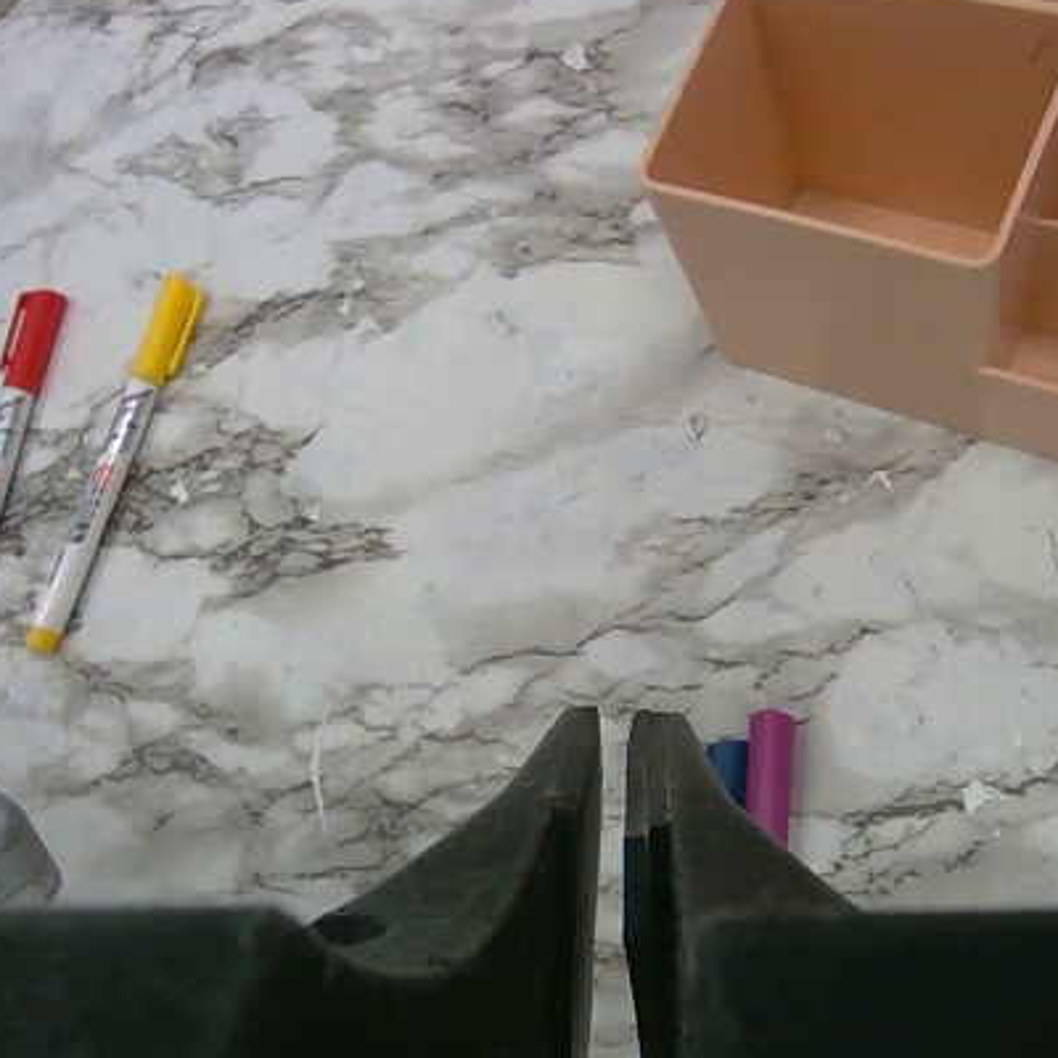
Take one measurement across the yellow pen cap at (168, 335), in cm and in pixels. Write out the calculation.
Actual size ~ 3.8 cm
Edge pixels: (151, 382), (187, 283)
Size in the image = sqrt((187 - 151)**2 + (382 - 283)**2) = 105 px
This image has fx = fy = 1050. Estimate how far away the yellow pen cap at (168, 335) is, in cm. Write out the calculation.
Distance = focal length * actual size / size in the image = 1050 * 3.8 / 105 = 38.0 cm
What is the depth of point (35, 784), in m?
0.346
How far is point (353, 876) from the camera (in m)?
0.308
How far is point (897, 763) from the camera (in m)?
0.275
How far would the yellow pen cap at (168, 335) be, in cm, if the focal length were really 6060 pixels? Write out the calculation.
Distance = focal length * actual size / size in the image = 6060 * 3.8 / 105 = 219.3 cm
